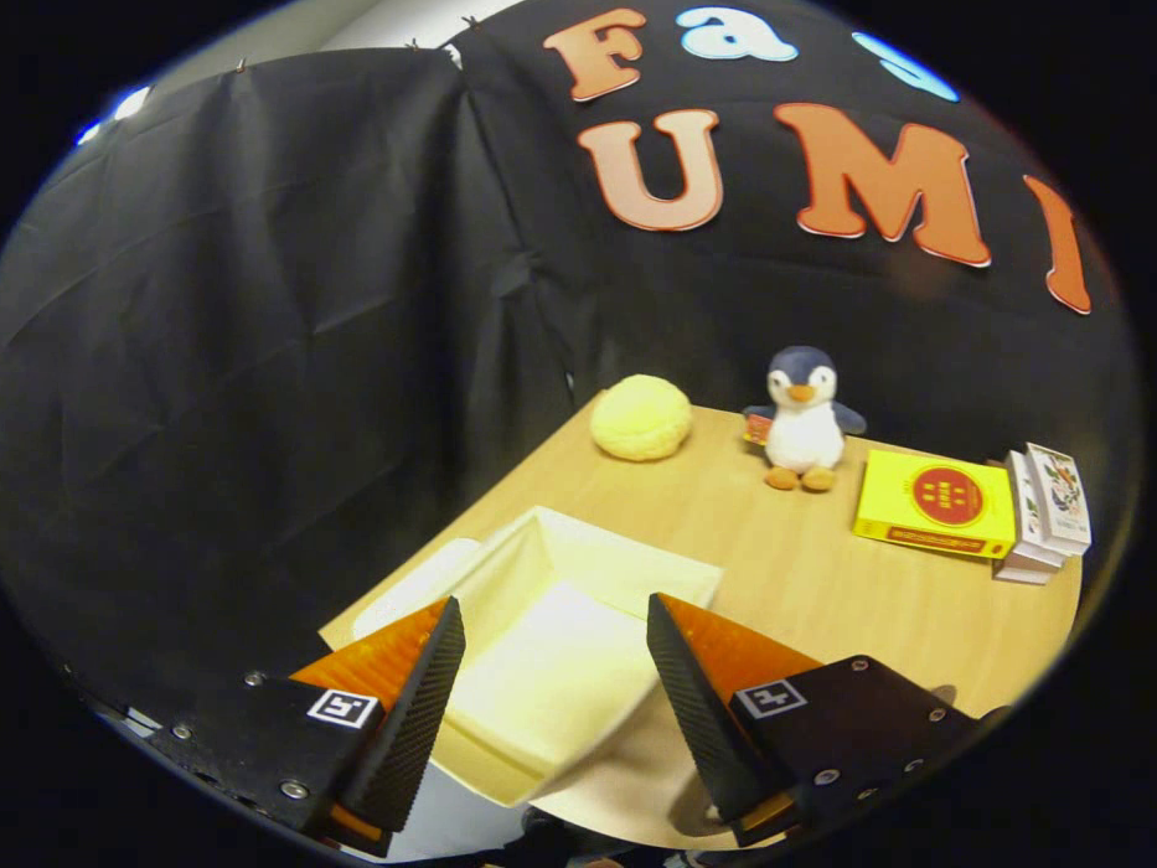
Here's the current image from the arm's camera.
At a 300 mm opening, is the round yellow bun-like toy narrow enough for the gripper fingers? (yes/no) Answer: yes
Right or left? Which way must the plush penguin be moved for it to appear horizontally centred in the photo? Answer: left
